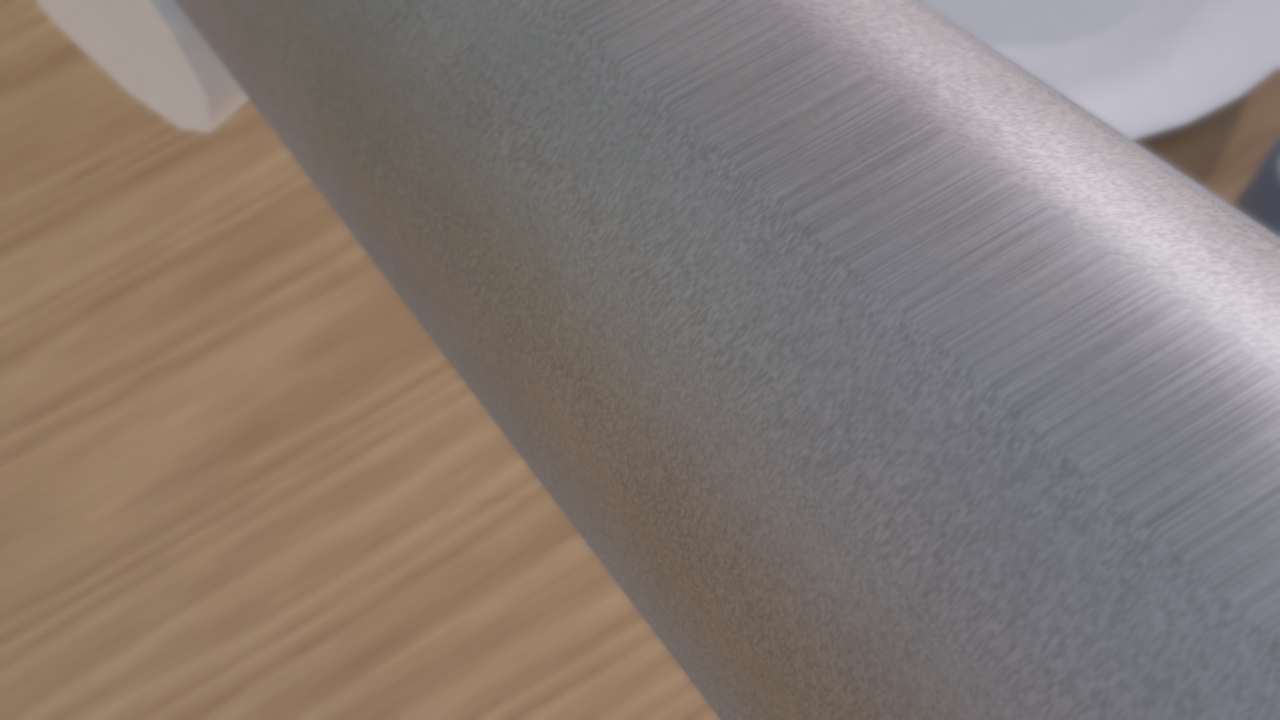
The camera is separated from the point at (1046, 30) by 54 cm.
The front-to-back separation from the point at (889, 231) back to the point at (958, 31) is 4 cm.
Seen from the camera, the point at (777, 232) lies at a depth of 18 cm.
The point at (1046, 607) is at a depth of 15 cm.
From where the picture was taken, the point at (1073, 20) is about 54 cm away.
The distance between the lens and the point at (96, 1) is 37 cm.
